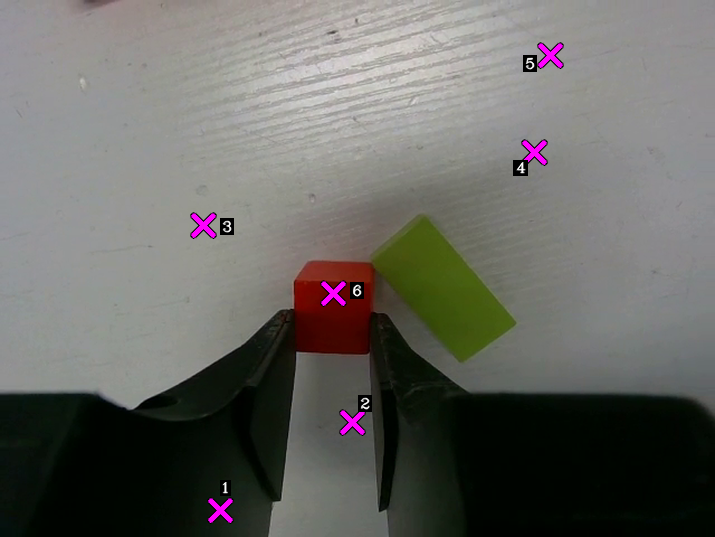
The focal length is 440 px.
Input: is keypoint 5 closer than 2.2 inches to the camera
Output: nope
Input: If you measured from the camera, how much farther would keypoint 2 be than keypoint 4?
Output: Just about 1.3 inches.
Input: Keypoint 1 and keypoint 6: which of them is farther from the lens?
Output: Keypoint 6 lies farther out.
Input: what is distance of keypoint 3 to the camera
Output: It's about 6.4 inches away.
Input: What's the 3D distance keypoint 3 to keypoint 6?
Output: The distance is about 2.3 inches.
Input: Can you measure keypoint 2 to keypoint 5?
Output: Roughly 5.9 inches.
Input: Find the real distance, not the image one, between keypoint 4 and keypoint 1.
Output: Around 5.4 inches, point to point.
